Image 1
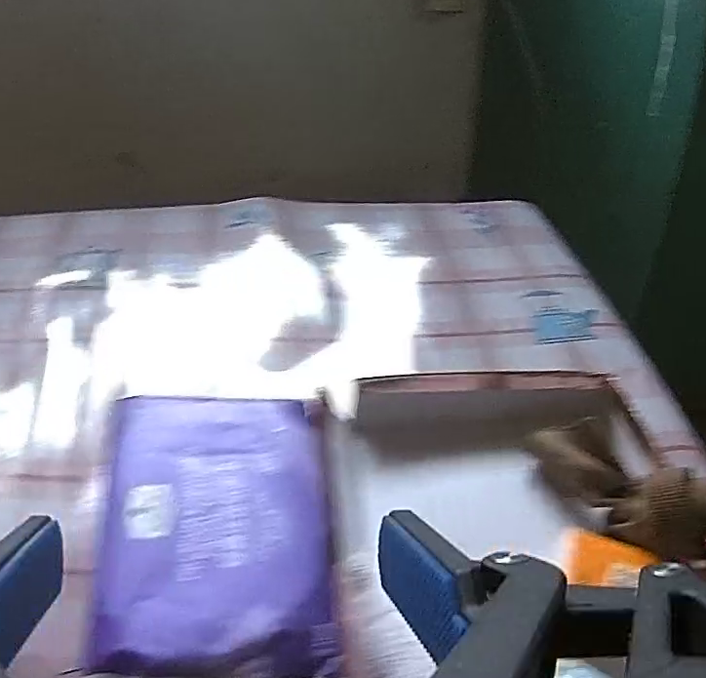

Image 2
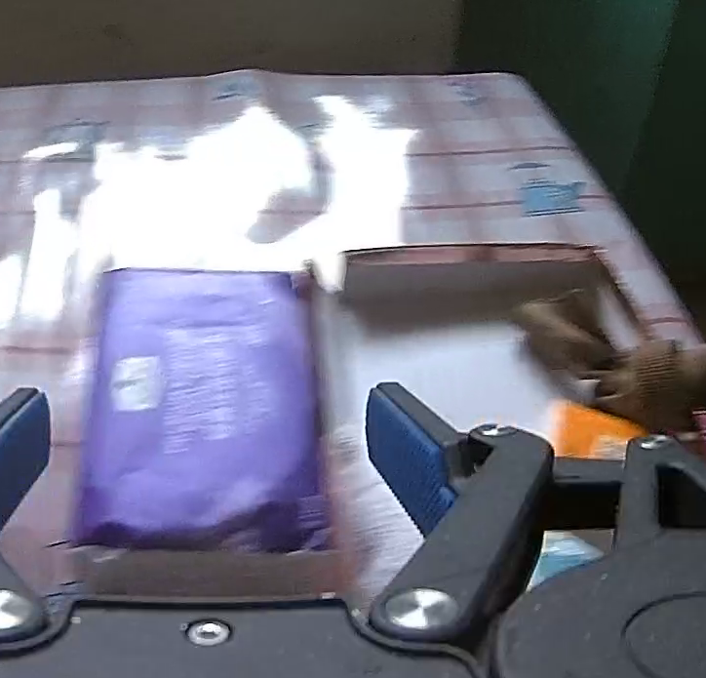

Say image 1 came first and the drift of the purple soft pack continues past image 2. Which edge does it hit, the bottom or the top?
the top
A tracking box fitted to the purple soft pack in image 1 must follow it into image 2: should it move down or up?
up
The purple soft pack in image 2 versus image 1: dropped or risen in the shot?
risen
